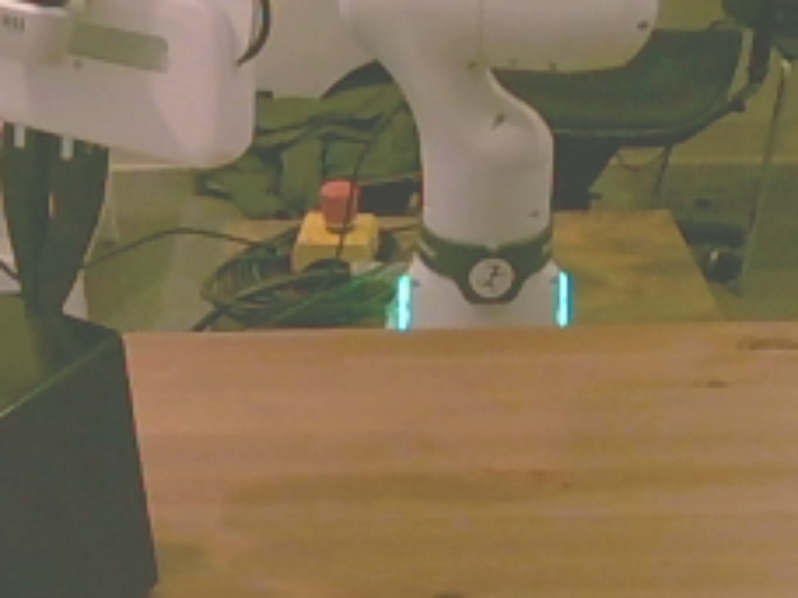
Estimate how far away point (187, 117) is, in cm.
60.7
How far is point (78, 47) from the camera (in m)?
0.62
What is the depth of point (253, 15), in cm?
59.4
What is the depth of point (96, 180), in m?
0.67
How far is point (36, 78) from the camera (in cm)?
63.7
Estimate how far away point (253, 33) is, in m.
0.60
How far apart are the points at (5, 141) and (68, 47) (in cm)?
6.5
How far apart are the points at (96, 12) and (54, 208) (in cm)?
9.9
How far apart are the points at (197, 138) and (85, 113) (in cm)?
6.0
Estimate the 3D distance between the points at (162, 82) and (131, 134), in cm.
3.0
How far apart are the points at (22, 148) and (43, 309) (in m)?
0.08
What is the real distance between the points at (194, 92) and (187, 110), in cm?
0.9
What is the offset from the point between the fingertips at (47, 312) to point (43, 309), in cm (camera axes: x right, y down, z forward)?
0.1, -0.1, -1.3
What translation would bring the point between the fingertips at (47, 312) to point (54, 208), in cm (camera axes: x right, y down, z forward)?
1.0, -4.8, -3.6
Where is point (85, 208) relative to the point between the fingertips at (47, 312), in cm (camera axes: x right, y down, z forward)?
2.4, -4.9, -3.0
